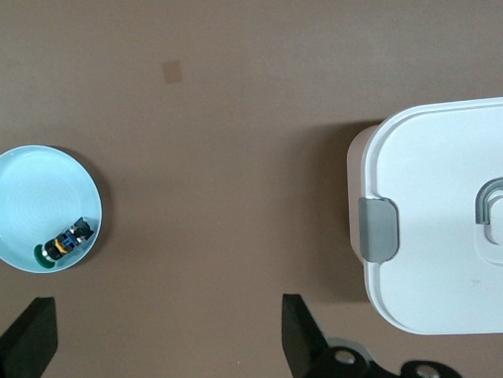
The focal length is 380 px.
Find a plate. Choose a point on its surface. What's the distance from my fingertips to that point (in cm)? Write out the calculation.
Where the fingertips would meet: pixel (171, 303), depth ≈ 16.4 cm
Plate: pixel (25, 195), depth ≈ 55.6 cm
Ahead = object depth - fingertip depth = 55.6 - 16.4 = 39.2 cm
Right of the fingertips ≈ -23.8 cm
Down from the fingertips ≈ -0.9 cm
Straight-line distance = sqrt(ahead^2 + right^2 + down^2) = sqrt(39.2^2 + (-23.8)^2 + (-0.9)^2) = 45.9 cm
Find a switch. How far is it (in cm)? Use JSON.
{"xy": [67, 242], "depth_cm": 52.2}
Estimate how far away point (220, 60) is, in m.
0.52
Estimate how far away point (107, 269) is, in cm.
56.3
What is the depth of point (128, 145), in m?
0.54
